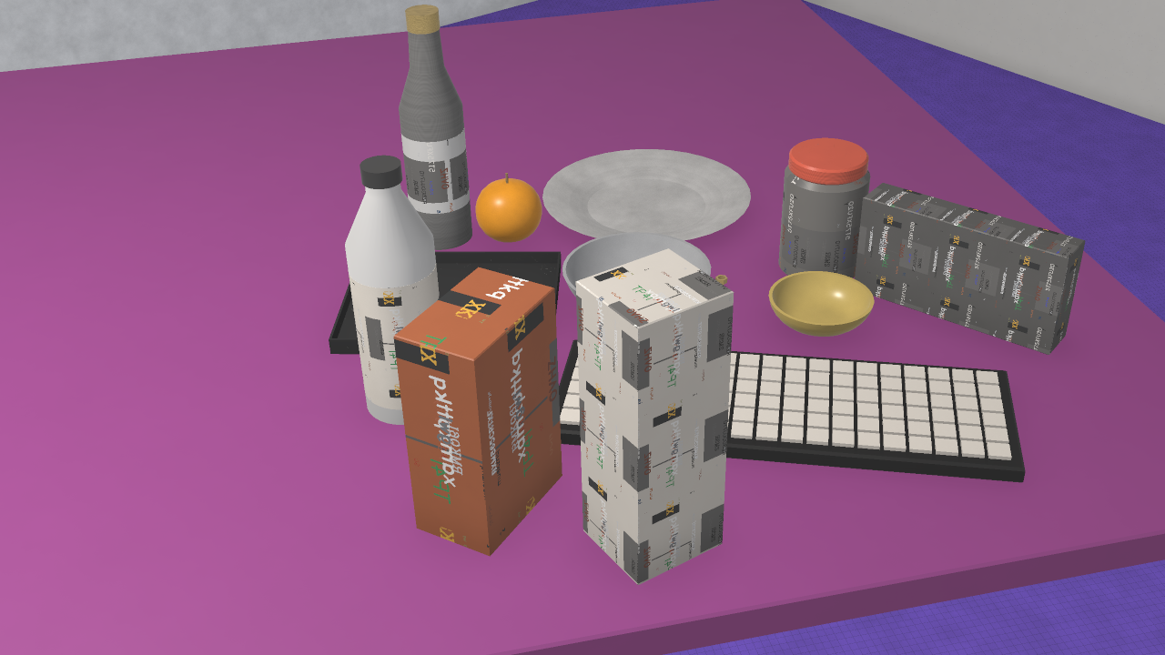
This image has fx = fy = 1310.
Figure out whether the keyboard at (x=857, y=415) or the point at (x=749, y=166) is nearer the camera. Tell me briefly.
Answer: The keyboard at (x=857, y=415).
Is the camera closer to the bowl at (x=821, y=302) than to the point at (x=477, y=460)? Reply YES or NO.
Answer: NO
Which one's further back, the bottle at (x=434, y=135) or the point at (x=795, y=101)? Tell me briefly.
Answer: The point at (x=795, y=101) is more distant.
